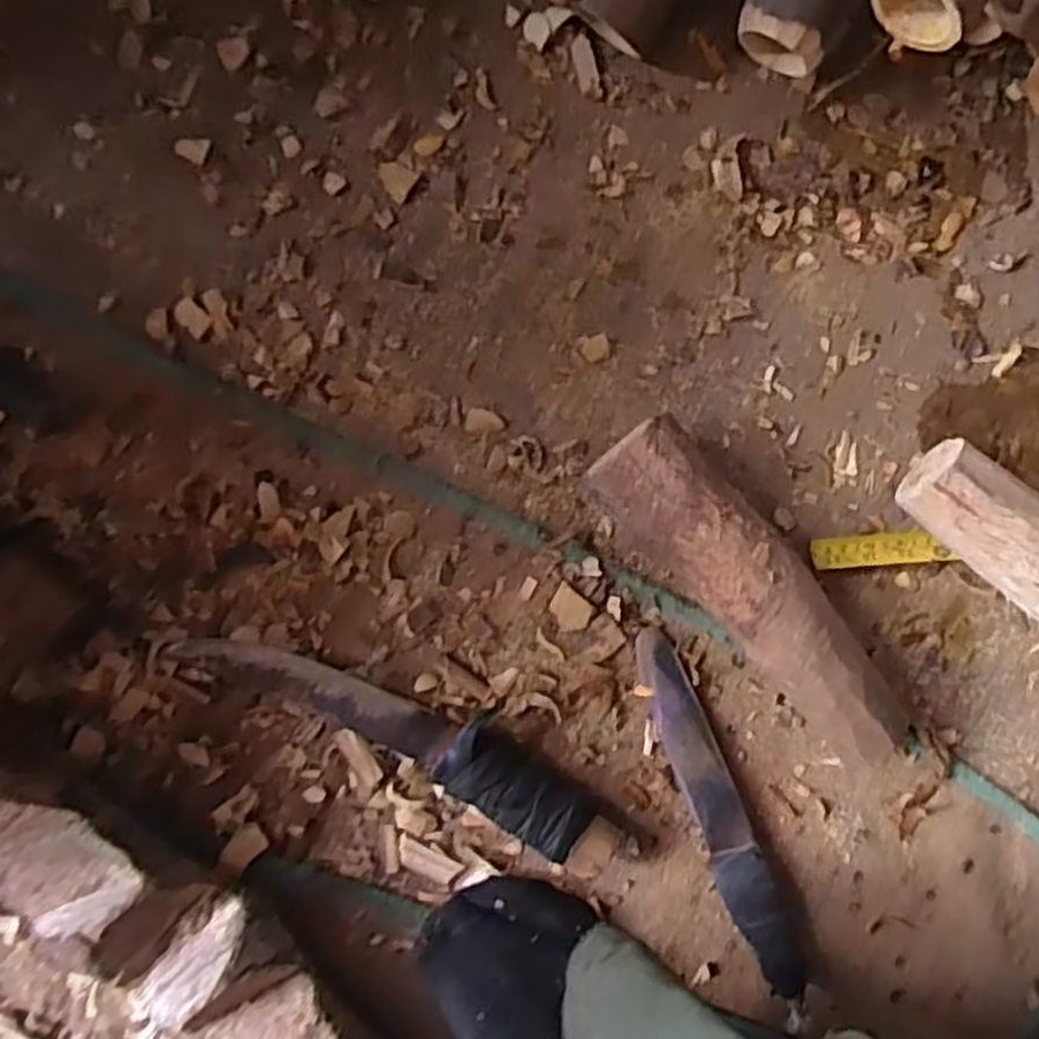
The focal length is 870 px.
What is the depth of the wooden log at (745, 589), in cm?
54.8
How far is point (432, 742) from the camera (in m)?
0.535
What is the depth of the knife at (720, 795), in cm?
57.2
